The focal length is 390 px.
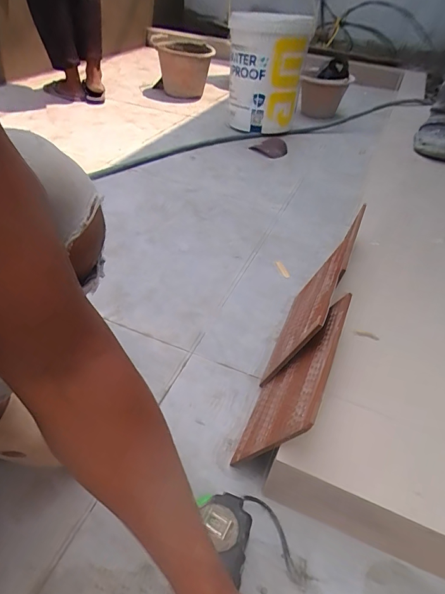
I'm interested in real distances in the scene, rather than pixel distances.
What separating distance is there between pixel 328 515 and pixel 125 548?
253 mm

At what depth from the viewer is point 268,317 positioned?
772 mm

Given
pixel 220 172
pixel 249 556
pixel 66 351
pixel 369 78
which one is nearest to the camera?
pixel 66 351

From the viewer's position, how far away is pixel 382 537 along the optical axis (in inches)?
18.05

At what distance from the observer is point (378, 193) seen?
1092 mm

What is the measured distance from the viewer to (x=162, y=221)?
1.005 m

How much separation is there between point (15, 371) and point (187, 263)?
63.7 centimetres

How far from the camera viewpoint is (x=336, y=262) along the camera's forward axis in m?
0.661

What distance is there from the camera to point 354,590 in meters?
0.440

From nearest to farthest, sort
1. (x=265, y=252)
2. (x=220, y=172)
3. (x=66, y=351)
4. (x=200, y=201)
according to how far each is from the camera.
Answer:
(x=66, y=351)
(x=265, y=252)
(x=200, y=201)
(x=220, y=172)

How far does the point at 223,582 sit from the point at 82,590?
0.703ft

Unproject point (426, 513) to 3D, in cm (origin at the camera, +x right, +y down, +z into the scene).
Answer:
(22.0, 23.3, 41.6)

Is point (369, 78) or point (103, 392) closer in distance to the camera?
point (103, 392)

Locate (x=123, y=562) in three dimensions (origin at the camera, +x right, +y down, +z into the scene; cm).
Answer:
(-11.4, 30.8, 43.9)

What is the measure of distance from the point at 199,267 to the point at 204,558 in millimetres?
645

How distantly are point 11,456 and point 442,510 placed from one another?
0.508 metres

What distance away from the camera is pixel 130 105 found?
168.7 centimetres

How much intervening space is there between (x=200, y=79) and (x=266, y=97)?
0.520m

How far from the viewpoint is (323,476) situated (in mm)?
436

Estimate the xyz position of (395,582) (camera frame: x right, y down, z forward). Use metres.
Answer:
(0.202, 0.333, 0.448)

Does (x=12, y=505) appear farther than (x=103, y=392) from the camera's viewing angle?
Yes

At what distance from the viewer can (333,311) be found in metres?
0.585

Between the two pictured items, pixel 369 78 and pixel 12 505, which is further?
pixel 369 78
